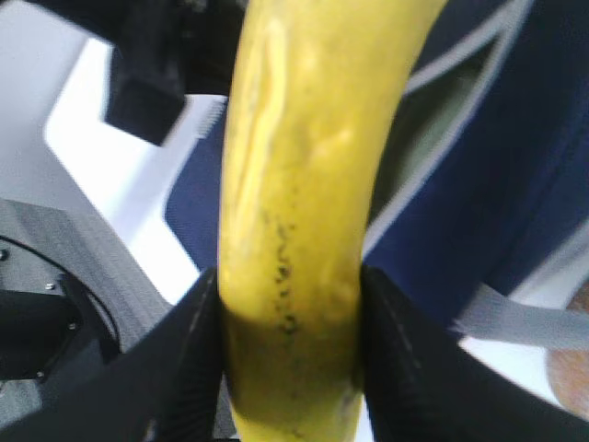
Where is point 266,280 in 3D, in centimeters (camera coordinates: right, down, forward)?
(-0.6, 1.5, 9.0)

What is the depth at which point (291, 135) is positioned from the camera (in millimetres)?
82

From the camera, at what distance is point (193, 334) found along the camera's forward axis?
0.085 metres

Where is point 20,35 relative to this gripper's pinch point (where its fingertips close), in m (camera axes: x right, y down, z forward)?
(-0.367, -0.251, 0.485)

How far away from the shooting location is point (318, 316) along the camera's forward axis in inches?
3.65

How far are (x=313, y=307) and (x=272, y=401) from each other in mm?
27

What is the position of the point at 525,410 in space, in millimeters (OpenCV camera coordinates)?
(31, 28, 62)

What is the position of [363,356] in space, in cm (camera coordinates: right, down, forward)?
(1.6, 3.6, 10.7)

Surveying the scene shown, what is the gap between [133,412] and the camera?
0.062 metres

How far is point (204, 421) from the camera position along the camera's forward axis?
89 mm

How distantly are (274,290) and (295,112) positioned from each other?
35 millimetres

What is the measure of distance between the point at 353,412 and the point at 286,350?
3.0 cm

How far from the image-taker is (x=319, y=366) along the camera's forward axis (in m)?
0.097

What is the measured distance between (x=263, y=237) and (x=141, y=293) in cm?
147.1

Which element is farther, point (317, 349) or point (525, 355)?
point (525, 355)

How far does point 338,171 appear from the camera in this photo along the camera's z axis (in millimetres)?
85

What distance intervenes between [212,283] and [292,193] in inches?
1.37

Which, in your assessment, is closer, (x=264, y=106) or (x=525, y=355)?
(x=264, y=106)

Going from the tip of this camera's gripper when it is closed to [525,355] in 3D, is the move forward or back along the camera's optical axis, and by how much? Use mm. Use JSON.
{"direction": "forward", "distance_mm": 187}

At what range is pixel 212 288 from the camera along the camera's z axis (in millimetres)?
103

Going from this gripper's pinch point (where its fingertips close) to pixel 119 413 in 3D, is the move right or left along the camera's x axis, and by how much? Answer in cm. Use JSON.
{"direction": "left", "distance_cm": 2.3}

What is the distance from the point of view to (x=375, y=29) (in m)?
0.077

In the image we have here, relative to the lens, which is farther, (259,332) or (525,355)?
(525,355)

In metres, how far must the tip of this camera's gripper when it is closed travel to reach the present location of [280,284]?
0.033
